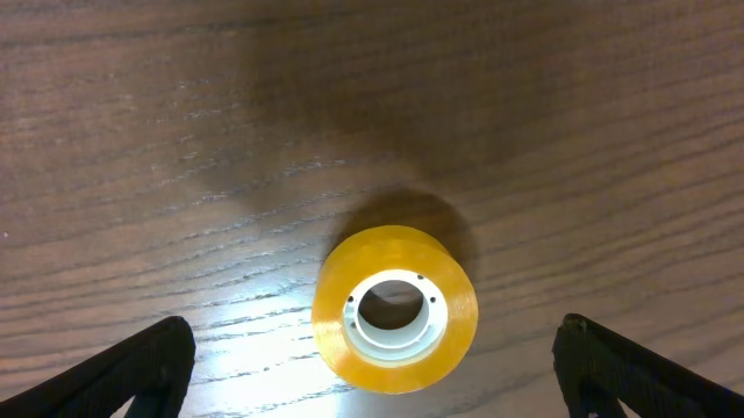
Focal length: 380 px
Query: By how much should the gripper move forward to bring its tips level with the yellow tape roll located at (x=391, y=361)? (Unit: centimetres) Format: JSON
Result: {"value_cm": 2.5}
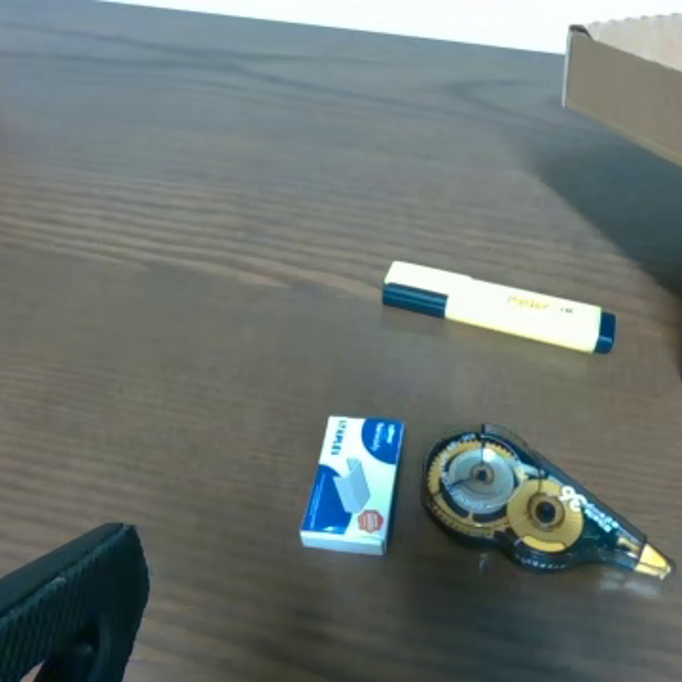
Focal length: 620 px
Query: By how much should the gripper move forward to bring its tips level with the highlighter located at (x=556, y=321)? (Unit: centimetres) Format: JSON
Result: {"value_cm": 20.5}
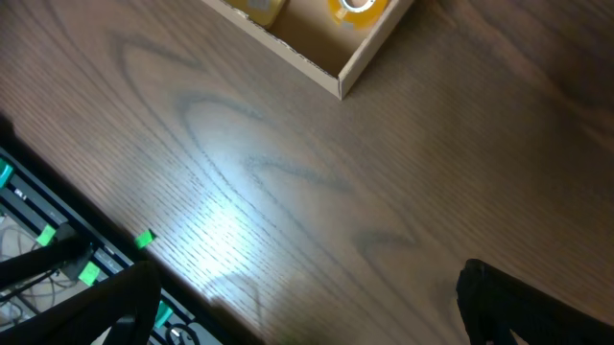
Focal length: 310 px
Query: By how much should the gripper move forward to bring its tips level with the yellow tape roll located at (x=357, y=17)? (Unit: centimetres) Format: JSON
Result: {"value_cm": 23.9}
